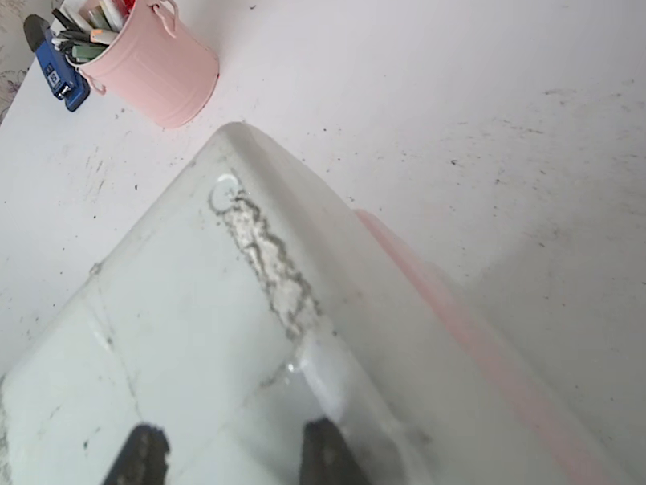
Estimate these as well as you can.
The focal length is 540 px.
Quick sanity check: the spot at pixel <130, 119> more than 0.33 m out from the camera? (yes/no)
yes

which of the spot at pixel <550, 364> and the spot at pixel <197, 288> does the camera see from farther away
the spot at pixel <550, 364>

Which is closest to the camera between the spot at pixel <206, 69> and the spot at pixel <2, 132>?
the spot at pixel <206, 69>

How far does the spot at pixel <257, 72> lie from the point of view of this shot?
0.476 m

